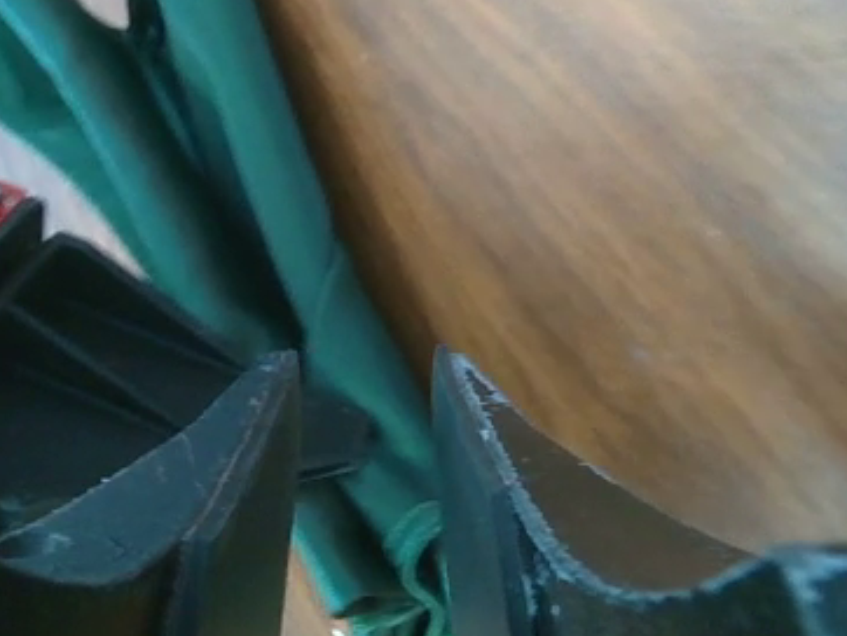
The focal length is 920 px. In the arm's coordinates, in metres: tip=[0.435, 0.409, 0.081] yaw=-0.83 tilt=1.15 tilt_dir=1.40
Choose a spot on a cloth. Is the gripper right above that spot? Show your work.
Cloth: pixel (162, 113)
Where the gripper would land: (614, 330)
Offset right in the picture ~ -0.152 m
Offset up in the picture ~ 0.053 m
Picture right, in the arm's axes = (cos(yaw), sin(yaw)) = (cos(-0.83), sin(-0.83)) = (0.675, -0.738)
Picture up, in the arm's axes = (-sin(yaw), cos(yaw)) = (0.738, 0.675)
Move = offset right * picture right + offset up * picture up = -0.152 * (0.675, -0.738) + 0.053 * (0.738, 0.675) = (-0.063, 0.148) m
New position = tip + move = (0.435, 0.409) + (-0.063, 0.148) = (0.372, 0.557) m
Length of the move = sqrt((-0.063)**2 + 0.148**2) = 0.161 m
Lined up (within 0.02 m)? 0.161 >= 0.02, so no
